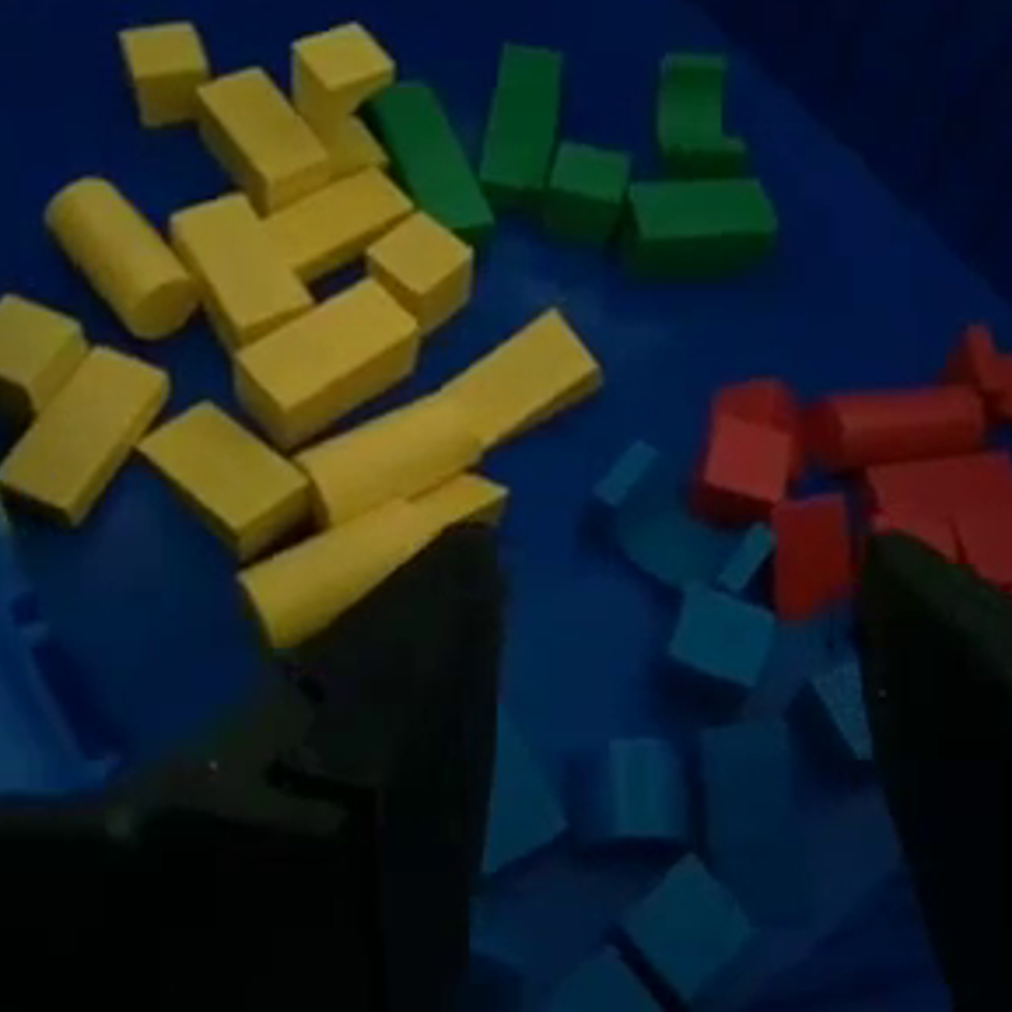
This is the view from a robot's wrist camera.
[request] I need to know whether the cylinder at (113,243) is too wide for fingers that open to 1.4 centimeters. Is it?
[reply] Yes.
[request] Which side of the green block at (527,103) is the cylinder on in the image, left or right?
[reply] Left.
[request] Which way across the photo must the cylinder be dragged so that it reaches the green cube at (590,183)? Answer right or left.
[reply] Right.
